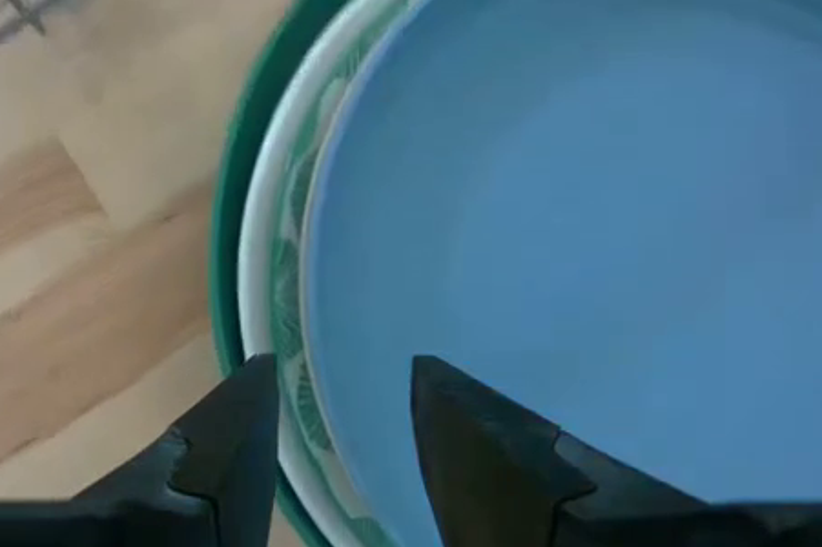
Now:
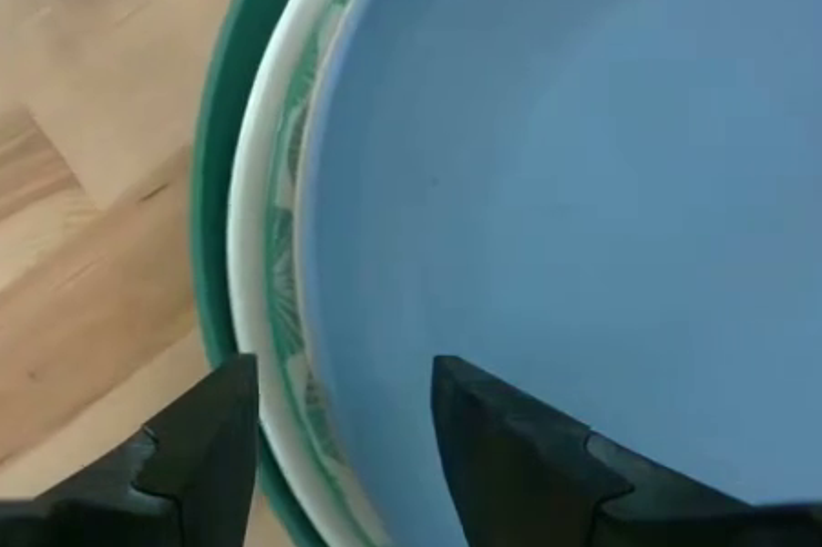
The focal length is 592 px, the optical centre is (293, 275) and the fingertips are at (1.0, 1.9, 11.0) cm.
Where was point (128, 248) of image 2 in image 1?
[146, 264]
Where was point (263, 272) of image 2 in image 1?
[268, 290]
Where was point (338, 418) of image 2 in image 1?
[326, 410]
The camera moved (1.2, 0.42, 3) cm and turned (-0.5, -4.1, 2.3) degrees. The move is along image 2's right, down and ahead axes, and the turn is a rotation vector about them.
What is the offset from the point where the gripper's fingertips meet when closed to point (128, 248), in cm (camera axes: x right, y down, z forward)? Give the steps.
Same point in image 1: (146, 264)
Lens distortion: small
With the camera's turn undone = (146, 264) rotated by (0.5, 4.1, -2.3) degrees = (190, 264)
Disparity in x = 190 − 128 = 62 px
Pixels from centre = 190 − 293 = -103 px
Depth = (focal length × move right − pixels from centre × move ahead) ÷ disparity = (592 × 1.2 − (-103) × 3) ÷ 62 = (710.4 − (-309)) ÷ 62 = 1019.4 ÷ 62 = 16.4 cm
Right of the camera = (x − centre x) × depth ÷ focal length = (128 − 293) × 16.4 ÷ 592 = -4.6 cm
Down from the camera = (y − centre y) × depth ÷ focal length = (248 − 275) × 16.4 ÷ 592 = -0.7 cm
From the fingertips = (right, down, depth) − fingertips = (-4.6, -0.7, 16.4) − (1.0, 1.9, 11.0) = (-5.6, -2.6, 5.4) cm
Between the fingers? no
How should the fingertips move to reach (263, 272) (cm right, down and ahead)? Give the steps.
Same point in image 1: (268, 290)
Lens distortion: small
With the camera's turn undone = (268, 290) rotated by (0.5, 4.1, -2.3) degrees = (311, 285)
Disparity in x = 311 − 263 = 48 px
Pixels from centre = 311 − 293 = 18 px
Depth = (focal length × move right − pixels from centre × move ahead) ÷ disparity = (592 × 1.2 − 18 × 3) ÷ 48 = (710.4 − 54) ÷ 48 = 656.4 ÷ 48 = 13.7 cm
Right of the camera = (x − centre x) × depth ÷ focal length = (263 − 293) × 13.7 ÷ 592 = -0.7 cm
Down from the camera = (y − centre y) × depth ÷ focal length = (272 − 275) × 13.7 ÷ 592 = -0.1 cm
From the fingertips = (right, down, depth) − fingertips = (-0.7, -0.1, 13.7) − (1.0, 1.9, 11.0) = (-1.7, -2.0, 2.7) cm
Between the fingers? no
